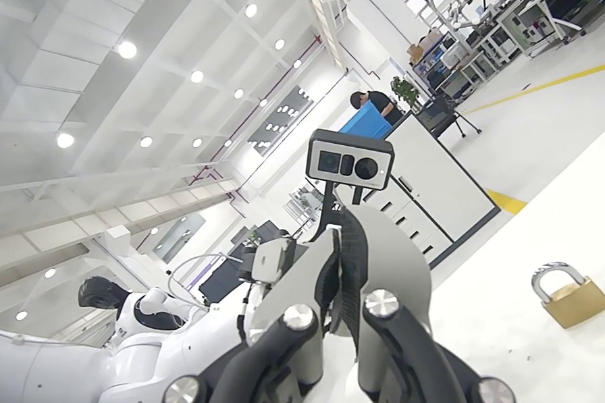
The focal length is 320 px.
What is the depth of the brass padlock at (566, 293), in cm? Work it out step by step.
Physical size ≈ 4.3 cm
Edges: (547, 311), (586, 277)
Size in pixels = √((586 − 547)² + (311 − 277)²) = 52 px
Distance from the camera = focal length × physical size / size in pixels = 320 × 4.3 / 52 = 26.5 cm
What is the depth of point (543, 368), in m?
0.266
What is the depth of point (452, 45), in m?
5.378
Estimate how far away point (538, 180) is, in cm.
203.2
